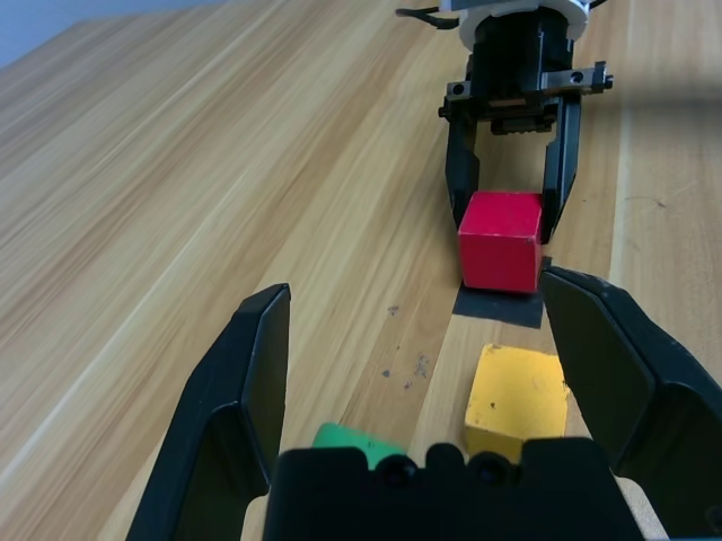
Query: Would a finger opening of 3 centimeters be wide enough for the red block @ column 500, row 245? (Y/N)
Result: N
Query: Quick one: in the image, is the green block @ column 332, row 434 right of the yellow block @ column 517, row 400 or left of it?
Result: left
Query: With respect to the red block @ column 500, row 245, does the yellow block @ column 517, row 400 appear down or up in the frame?
Result: down
Query: what's the camera-frame offset from the red block @ column 500, row 245 to the green block @ column 332, row 434 (left/right, up/down, forward/back)? I need it in centimeters. Count right and up and forward as positive.
Result: [-8.6, -8.4, -4.5]
